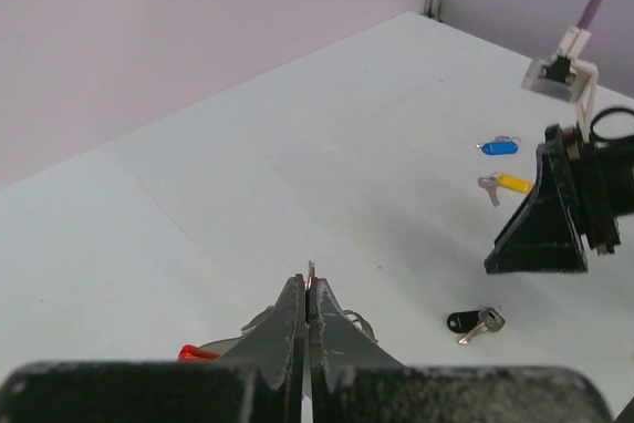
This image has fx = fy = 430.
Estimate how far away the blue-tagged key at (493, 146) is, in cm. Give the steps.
Physical size ~ 5.5 cm
Edges: (476, 146), (517, 146)
Size in pixels = 517 - 476 = 41 px
Distance from the camera = focal length * physical size / size in pixels = 430 * 5.5 / 41 = 57.7 cm
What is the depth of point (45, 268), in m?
0.520
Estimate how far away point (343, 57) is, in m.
0.807
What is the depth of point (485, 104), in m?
0.680
